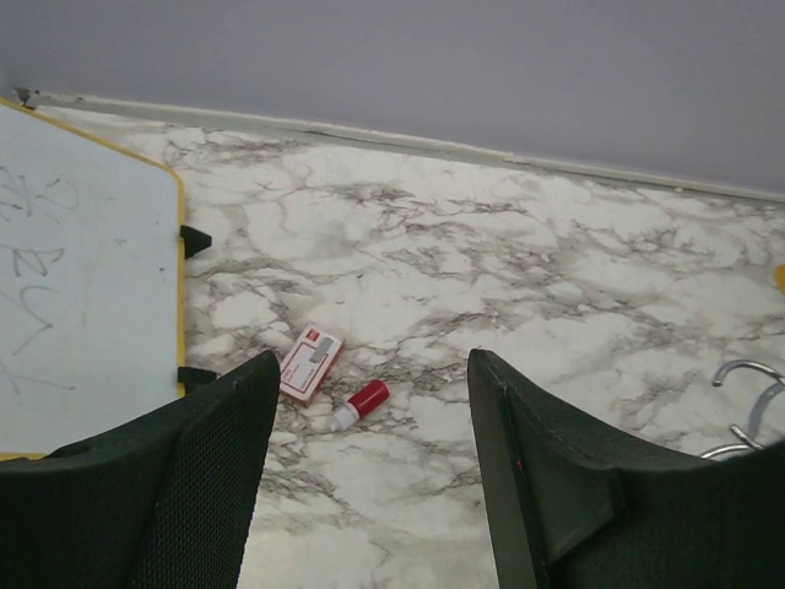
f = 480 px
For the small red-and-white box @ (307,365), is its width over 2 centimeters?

Yes

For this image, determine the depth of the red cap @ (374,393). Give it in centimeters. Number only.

40.9

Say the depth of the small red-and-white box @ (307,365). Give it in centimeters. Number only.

41.5

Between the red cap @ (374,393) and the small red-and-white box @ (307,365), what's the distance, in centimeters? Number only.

6.3

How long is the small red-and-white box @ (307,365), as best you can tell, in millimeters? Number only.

66

